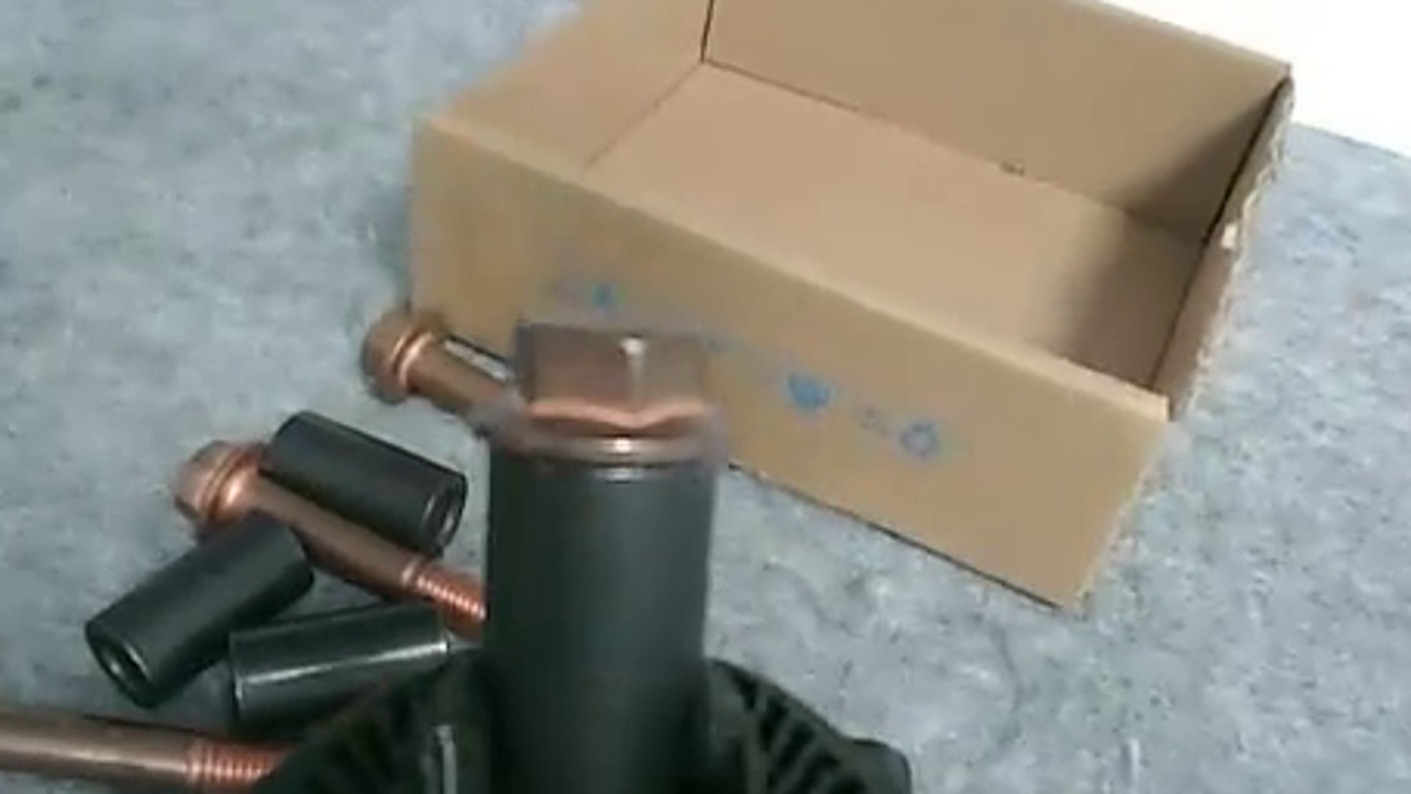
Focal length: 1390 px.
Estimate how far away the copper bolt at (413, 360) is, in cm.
27.8
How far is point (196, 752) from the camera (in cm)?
21.3
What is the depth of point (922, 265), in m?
0.339
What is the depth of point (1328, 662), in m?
0.266
